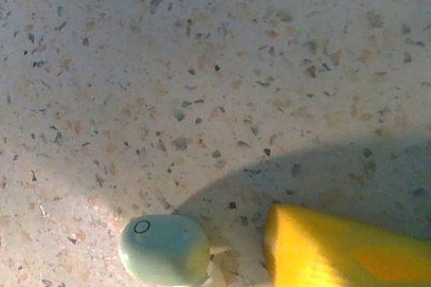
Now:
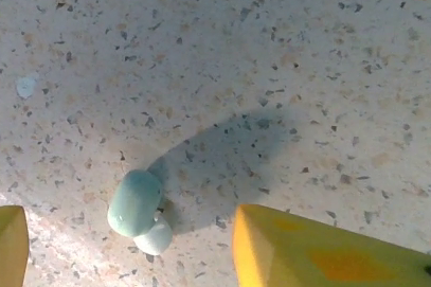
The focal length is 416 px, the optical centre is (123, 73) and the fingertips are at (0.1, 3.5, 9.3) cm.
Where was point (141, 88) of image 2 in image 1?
[49, 98]
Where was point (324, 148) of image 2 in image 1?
[255, 178]
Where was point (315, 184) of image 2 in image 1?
[244, 225]
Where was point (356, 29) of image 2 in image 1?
[294, 16]
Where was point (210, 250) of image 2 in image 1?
out of view
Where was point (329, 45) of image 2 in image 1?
[259, 39]
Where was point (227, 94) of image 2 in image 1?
[138, 106]
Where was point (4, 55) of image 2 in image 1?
out of view
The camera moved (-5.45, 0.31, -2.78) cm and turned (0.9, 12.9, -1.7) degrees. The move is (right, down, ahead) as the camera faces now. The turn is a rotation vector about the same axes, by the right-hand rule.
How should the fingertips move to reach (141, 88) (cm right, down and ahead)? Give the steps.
In image 1: (49, 98)
Lens distortion: small
With the camera's turn undone = (49, 98) rotated by (-0.9, -12.9, 1.7) degrees = (-54, 103)
Disparity in x = -54 - 141 = -195 px
Pixels from centre = -54 - 123 = -177 px
Depth = (focal length * move right - pixels from centre * move ahead) / disparity = (416 * (-5.45) - (-177) * (-2.78)) / (-195) = (-2267.2 - 492.06) / (-195) = -2759.26 / (-195) = 14.2 cm
Right of the camera = (x - centre x) * depth / focal length = (141 - 123) * 14.2 / 416 = 0.6 cm
Down from the camera = (y - centre y) * depth / focal length = (88 - 73) * 14.2 / 416 = 0.5 cm
Offset = (right, down, depth) - fingertips = (0.6, 0.5, 14.2) - (0.1, 3.5, 9.3) = (0.5, -3.0, 4.9) cm
Would closing now pinch that exact spot? no
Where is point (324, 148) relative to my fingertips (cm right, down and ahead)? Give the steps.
In image 1: (255, 178)
Lens distortion: small
With the camera's turn undone = (255, 178) rotated by (-0.9, -12.9, 1.7) degrees = (154, 183)
Disparity in x = 154 - 324 = -170 px
Pixels from centre = 154 - 123 = 31 px
Depth = (focal length * move right - pixels from centre * move ahead) / disparity = (416 * (-5.45) - 31 * (-2.78)) / (-170) = (-2267.2 - (-86.18)) / (-170) = -2181.02 / (-170) = 12.8 cm
Right of the camera = (x - centre x) * depth / focal length = (324 - 123) * 12.8 / 416 = 6.2 cm
Down from the camera = (y - centre y) * depth / focal length = (148 - 73) * 12.8 / 416 = 2.3 cm
Offset = (right, down, depth) - fingertips = (6.2, 2.3, 12.8) - (0.1, 3.5, 9.3) = (6.1, -1.2, 3.5) cm
Would closing now pinch that exact spot? no
